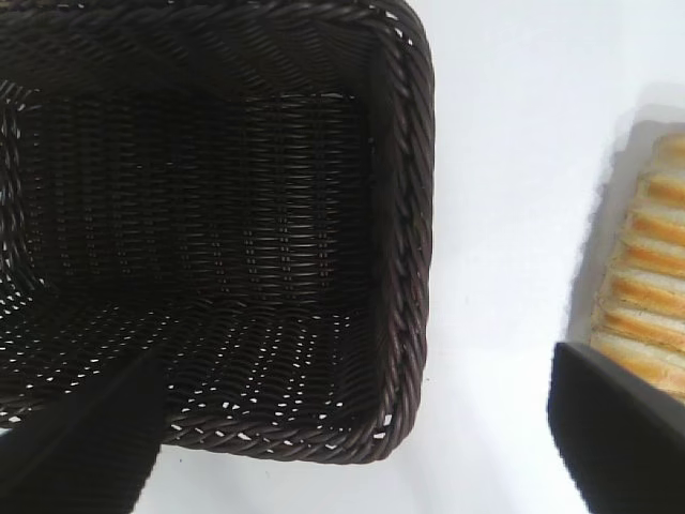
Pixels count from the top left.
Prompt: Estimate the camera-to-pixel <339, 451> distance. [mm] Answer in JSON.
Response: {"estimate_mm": 220}

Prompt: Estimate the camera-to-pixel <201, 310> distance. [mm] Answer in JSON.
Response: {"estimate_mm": 314}

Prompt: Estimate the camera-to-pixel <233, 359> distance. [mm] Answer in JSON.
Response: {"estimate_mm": 276}

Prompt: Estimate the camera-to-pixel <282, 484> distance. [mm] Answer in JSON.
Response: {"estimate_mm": 326}

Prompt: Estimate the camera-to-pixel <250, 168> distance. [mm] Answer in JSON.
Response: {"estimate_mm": 303}

